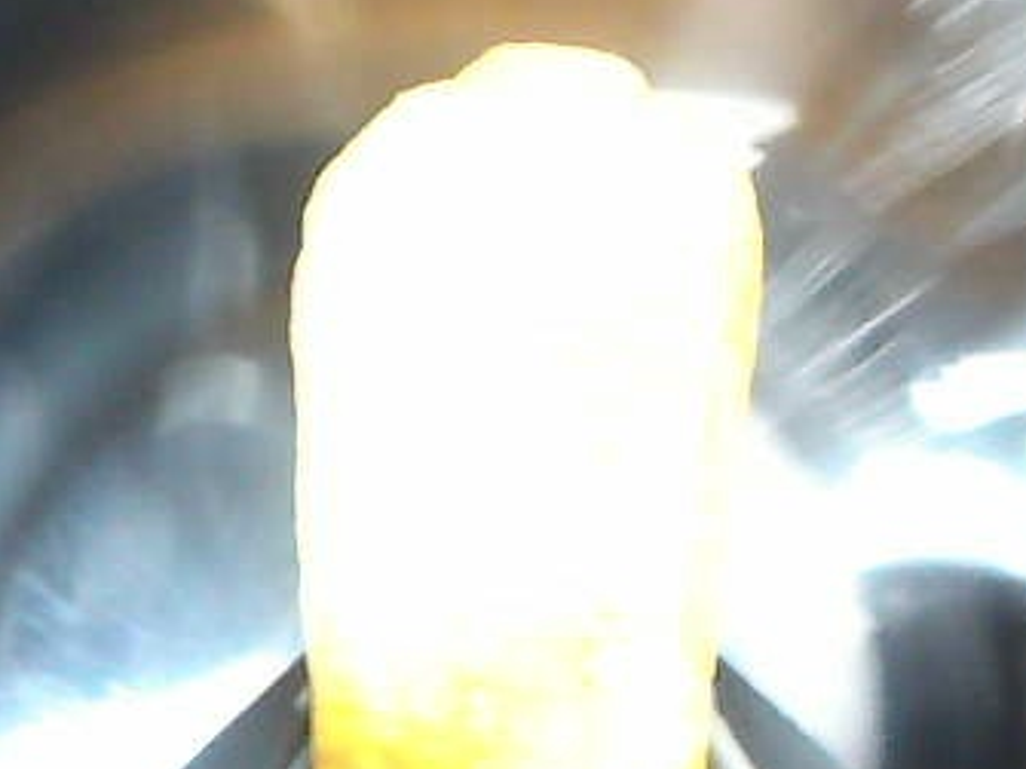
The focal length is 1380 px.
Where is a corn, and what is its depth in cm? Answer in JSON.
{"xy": [522, 605], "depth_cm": 9.5}
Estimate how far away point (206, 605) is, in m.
0.226
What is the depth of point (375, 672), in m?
0.097
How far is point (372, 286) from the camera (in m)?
0.096
